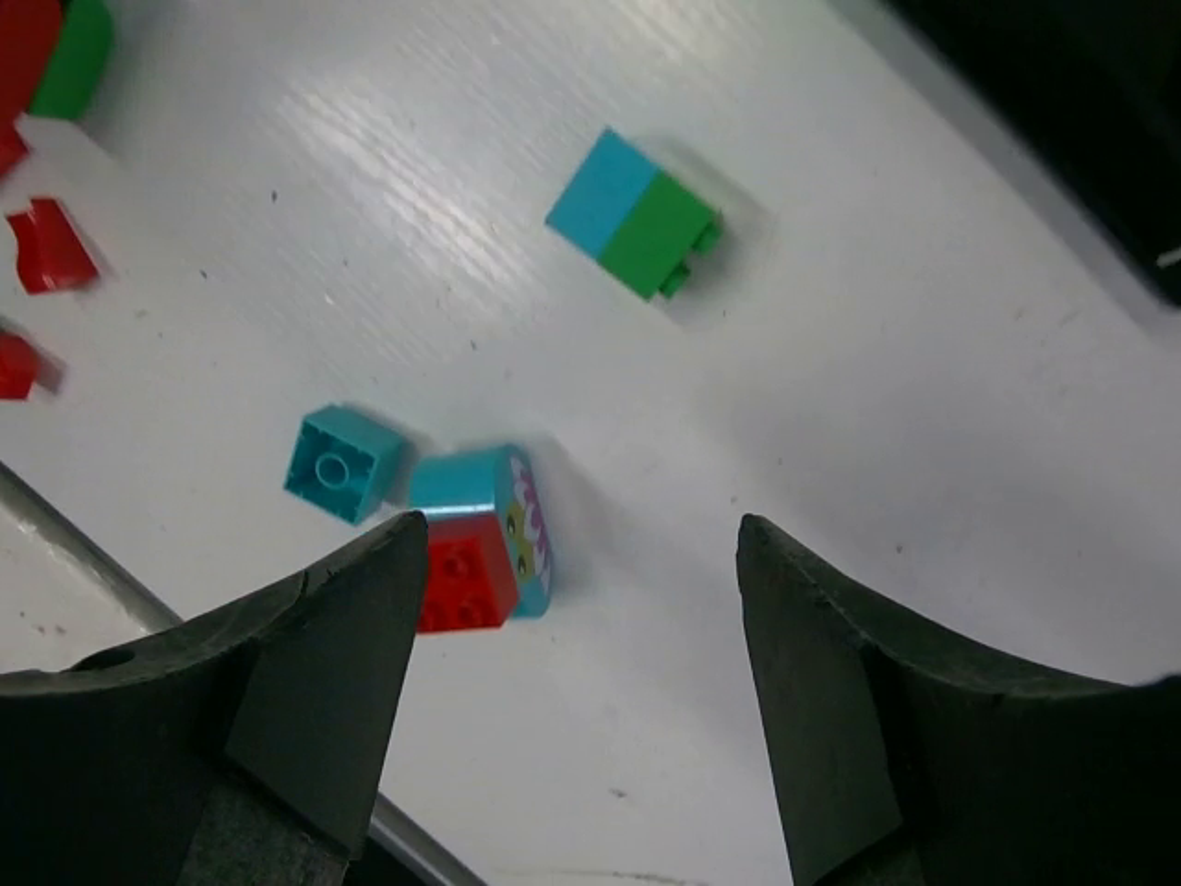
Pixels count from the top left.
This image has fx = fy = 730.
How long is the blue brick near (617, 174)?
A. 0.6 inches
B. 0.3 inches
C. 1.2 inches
C
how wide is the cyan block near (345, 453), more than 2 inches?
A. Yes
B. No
B
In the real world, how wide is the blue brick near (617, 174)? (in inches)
0.7 inches
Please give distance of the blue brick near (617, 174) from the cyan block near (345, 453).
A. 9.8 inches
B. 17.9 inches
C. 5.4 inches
C
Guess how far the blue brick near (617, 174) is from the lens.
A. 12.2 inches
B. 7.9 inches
B
